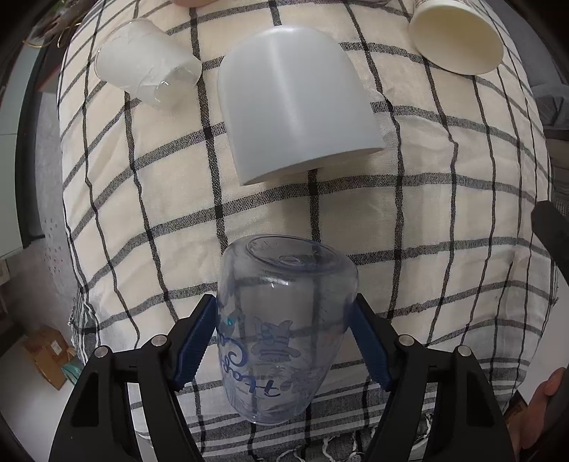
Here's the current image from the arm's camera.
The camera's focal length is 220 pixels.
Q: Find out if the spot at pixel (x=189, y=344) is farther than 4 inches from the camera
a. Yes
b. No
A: b
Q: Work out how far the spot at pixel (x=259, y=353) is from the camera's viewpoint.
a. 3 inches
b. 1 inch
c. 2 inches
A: a
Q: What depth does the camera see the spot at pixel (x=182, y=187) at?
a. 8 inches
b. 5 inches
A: b
